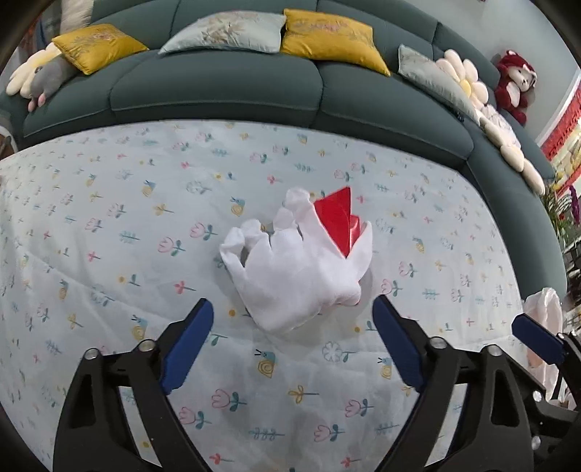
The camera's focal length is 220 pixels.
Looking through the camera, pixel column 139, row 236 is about 6 inches away.
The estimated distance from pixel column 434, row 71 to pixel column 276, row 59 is 27 inches.
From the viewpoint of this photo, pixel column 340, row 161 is 10 inches away.
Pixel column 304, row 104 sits 22 inches from the camera.
